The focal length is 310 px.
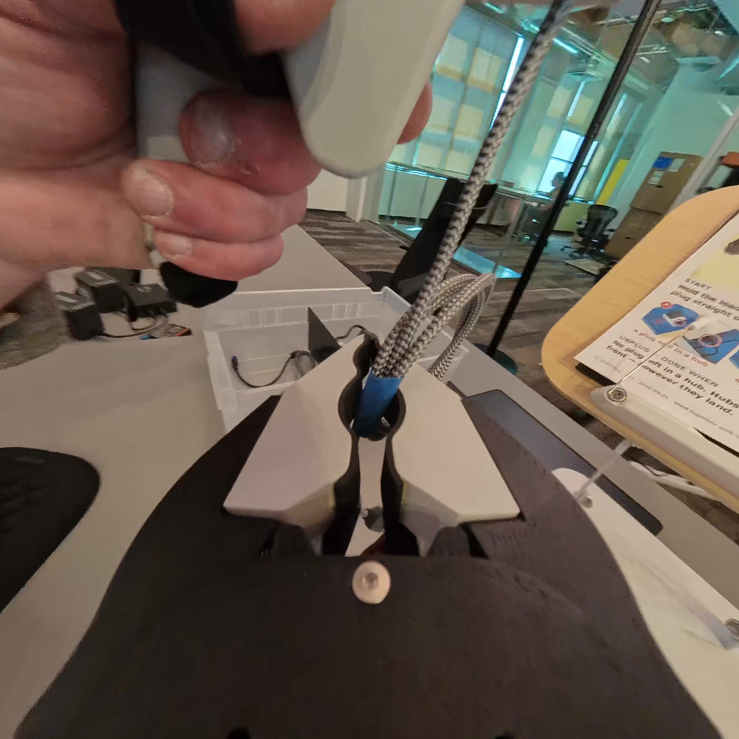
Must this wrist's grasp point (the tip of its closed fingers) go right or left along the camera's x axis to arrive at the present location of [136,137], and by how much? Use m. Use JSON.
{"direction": "left", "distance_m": 0.068}

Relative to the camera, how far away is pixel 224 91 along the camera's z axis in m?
0.075

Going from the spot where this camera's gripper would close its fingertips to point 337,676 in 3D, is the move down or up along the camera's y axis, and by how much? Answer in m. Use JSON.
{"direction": "down", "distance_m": 0.055}

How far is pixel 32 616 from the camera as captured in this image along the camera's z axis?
0.209 m

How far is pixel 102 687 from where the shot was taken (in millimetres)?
39

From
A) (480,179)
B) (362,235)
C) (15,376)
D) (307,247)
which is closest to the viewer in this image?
(480,179)

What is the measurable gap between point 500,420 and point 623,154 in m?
6.538

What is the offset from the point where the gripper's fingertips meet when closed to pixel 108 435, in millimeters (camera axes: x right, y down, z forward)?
(-278, 86, 177)

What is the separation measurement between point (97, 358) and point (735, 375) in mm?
654

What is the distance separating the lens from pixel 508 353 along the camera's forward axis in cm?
222.5

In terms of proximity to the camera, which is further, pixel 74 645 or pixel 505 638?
pixel 74 645

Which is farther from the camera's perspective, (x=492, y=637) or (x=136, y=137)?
(x=136, y=137)

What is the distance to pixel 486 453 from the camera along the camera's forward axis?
0.253 feet

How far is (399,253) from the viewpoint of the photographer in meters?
3.904

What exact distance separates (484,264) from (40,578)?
169.58 inches

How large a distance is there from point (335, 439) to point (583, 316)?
0.287 metres

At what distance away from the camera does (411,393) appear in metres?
0.097

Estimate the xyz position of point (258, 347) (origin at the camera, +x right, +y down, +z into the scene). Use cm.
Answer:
(-17.1, -3.4, 48.0)

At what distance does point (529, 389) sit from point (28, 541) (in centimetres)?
62.2

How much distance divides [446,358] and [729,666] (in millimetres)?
362

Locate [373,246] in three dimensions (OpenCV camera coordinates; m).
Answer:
(0.057, -1.582, 3.976)

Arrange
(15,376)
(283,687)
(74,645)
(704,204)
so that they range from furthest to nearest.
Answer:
1. (15,376)
2. (704,204)
3. (74,645)
4. (283,687)

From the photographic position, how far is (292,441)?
80 millimetres

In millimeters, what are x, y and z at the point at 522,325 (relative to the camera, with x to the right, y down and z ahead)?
(1328, -378, 2684)

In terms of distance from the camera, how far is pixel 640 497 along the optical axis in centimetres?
38.2

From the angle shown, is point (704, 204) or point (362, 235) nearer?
point (704, 204)

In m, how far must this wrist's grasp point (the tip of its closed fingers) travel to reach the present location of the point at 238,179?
0.083
